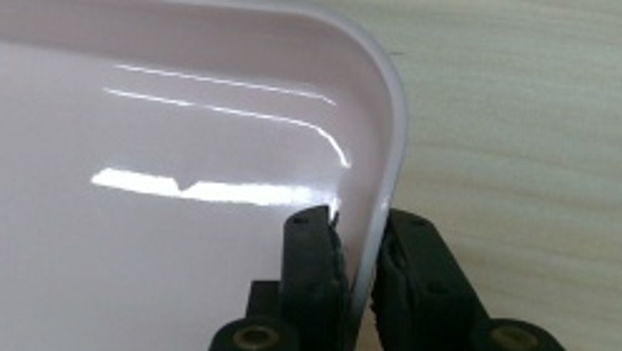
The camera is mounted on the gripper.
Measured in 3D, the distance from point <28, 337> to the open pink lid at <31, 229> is 4 cm.
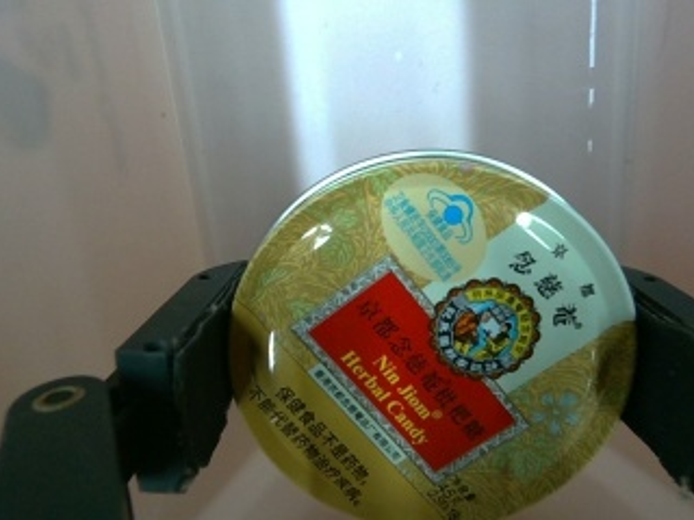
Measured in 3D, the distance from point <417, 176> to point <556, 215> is 2 cm.
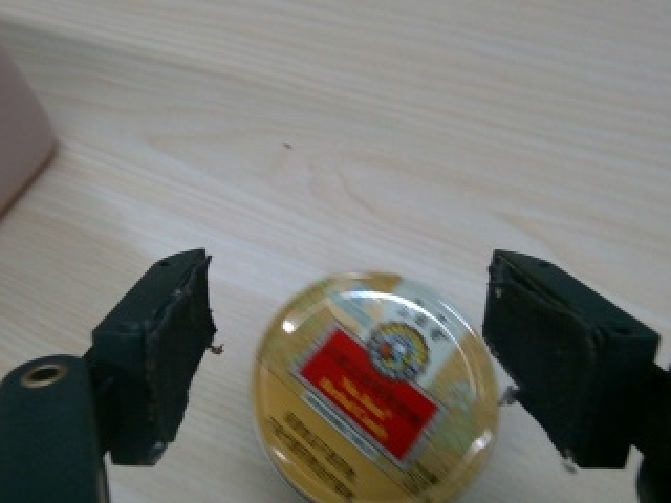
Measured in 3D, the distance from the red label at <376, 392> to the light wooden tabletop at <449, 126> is 14 cm.
